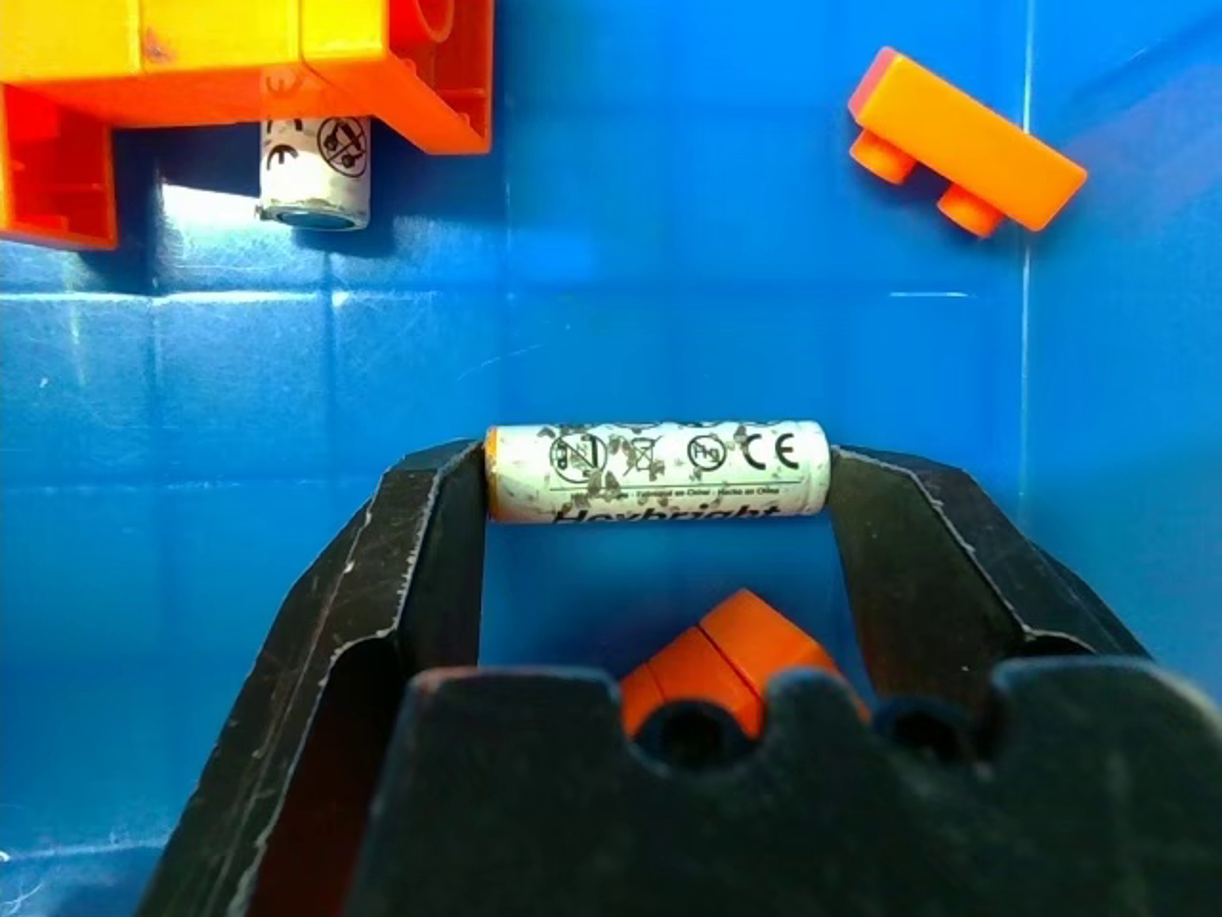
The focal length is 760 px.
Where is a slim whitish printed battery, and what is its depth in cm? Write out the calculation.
Pixel: (655, 472)
Endpoints: (486, 476), (830, 465)
Size in pixels = √((830 - 486)² + (476 - 465)²) = 344 px
Actual size ≈ 4.9 cm
Depth = focal length × actual size / size in pixels = 760 × 4.9 / 344 = 10.8 cm
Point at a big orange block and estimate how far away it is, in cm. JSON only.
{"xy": [249, 58], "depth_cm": 7.8}
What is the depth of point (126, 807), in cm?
11.5
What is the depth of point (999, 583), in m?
0.069
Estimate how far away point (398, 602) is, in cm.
6.7
